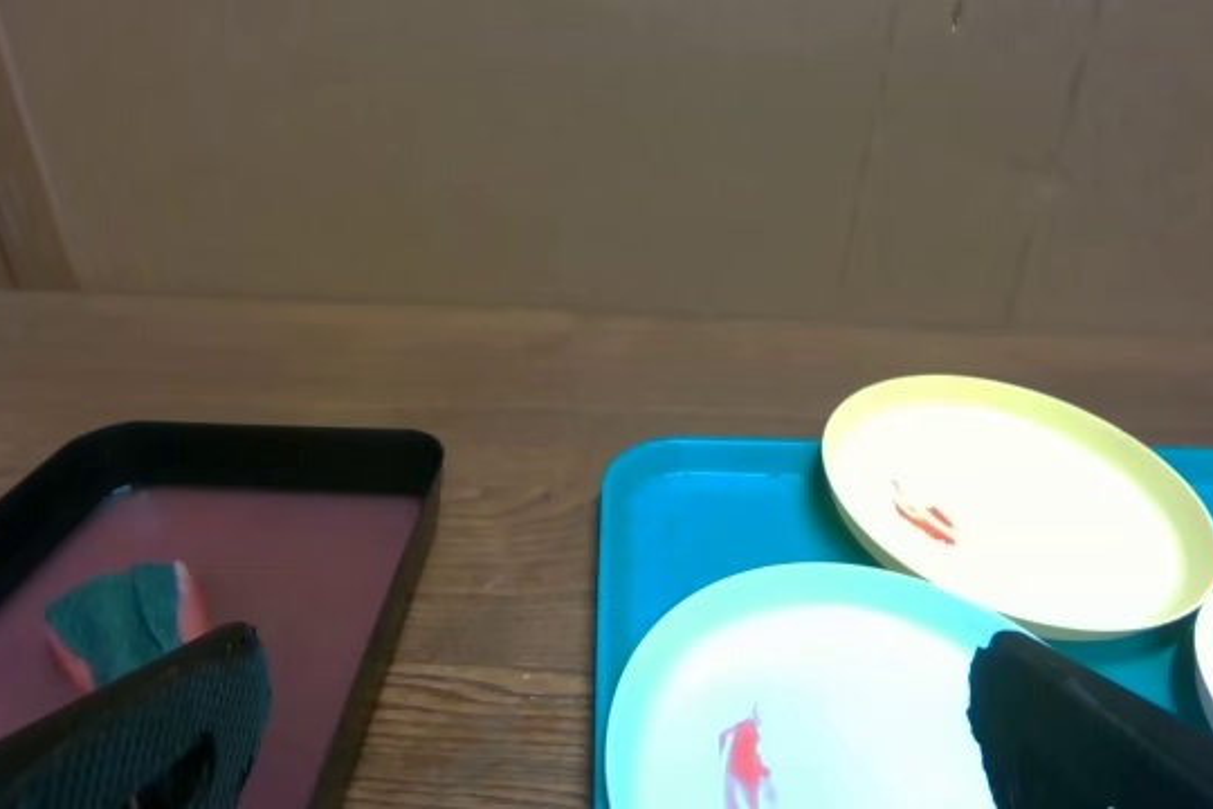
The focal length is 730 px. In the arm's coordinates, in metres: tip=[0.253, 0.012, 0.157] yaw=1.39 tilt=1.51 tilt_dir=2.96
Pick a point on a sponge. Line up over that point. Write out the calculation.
Sponge: pixel (115, 619)
Going straight down, the gripper lands: below the picture
Gap right in the picture ≈ -0.187 m
Gap up in the picture ≈ 0.132 m
Picture right, in the arm's axes = (cos(yaw), sin(yaw)) = (cos(1.39), sin(1.39)) = (0.180, 0.984)
Picture up, in the arm's axes = (-sin(yaw), cos(yaw)) = (-0.984, 0.180)
Move = gap right · picture right + gap up · picture up = -0.187 · (0.180, 0.984) + 0.132 · (-0.984, 0.180) = (-0.164, -0.160) m
New position = tip + move = (0.253, 0.012) + (-0.164, -0.160) = (0.089, -0.148) m
Length of the move = √((-0.164)² + (-0.160)²) = 0.229 m
Lined up to begin with (within 0.02 m)? 0.229 ≥ 0.02, so no
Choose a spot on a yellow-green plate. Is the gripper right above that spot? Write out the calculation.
Yellow-green plate: pixel (1025, 500)
Going straight down, the gripper lands: below the picture
Gap right in the picture ≈ 0.226 m
Gap up in the picture ≈ 0.251 m
Picture right, in the arm's axes = (cos(yaw), sin(yaw)) = (cos(1.39), sin(1.39)) = (0.180, 0.984)
Picture up, in the arm's axes = (-sin(yaw), cos(yaw)) = (-0.984, 0.180)
Move = gap right · picture right + gap up · picture up = 0.226 · (0.180, 0.984) + 0.251 · (-0.984, 0.180) = (-0.206, 0.268) m
New position = tip + move = (0.253, 0.012) + (-0.206, 0.268) = (0.047, 0.280) m
Length of the move = √((-0.206)² + 0.268²) = 0.338 m
Lined up (within 0.02 m)? 0.338 ≥ 0.02, so no
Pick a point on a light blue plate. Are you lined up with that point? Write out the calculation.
Light blue plate: pixel (823, 688)
Going straight down, the gripper lands: below the picture
Gap right in the picture ≈ 0.089 m
Gap up in the picture ≈ 0.131 m
Picture right, in the arm's axes = (cos(yaw), sin(yaw)) = (cos(1.39), sin(1.39)) = (0.180, 0.984)
Picture up, in the arm's axes = (-sin(yaw), cos(yaw)) = (-0.984, 0.180)
Move = gap right · picture right + gap up · picture up = 0.089 · (0.180, 0.984) + 0.131 · (-0.984, 0.180) = (-0.113, 0.111) m
New position = tip + move = (0.253, 0.012) + (-0.113, 0.111) = (0.140, 0.123) m
Length of the move = √((-0.113)² + 0.111²) = 0.158 m
Lined up (within 0.02 m)? 0.158 ≥ 0.02, so no
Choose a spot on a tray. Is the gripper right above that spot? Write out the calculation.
Tray: pixel (686, 506)
Going straight down, the gripper lands: below the picture
Gap right in the picture ≈ 0.042 m
Gap up in the picture ≈ 0.249 m
Picture right, in the arm's axes = (cos(yaw), sin(yaw)) = (cos(1.39), sin(1.39)) = (0.180, 0.984)
Picture up, in the arm's axes = (-sin(yaw), cos(yaw)) = (-0.984, 0.180)
Move = gap right · picture right + gap up · picture up = 0.042 · (0.180, 0.984) + 0.249 · (-0.984, 0.180) = (-0.237, 0.086) m
New position = tip + move = (0.253, 0.012) + (-0.237, 0.086) = (0.016, 0.098) m
Length of the move = √((-0.237)² + 0.086²) = 0.252 m
Lined up (within 0.02 m)? 0.252 ≥ 0.02, so no
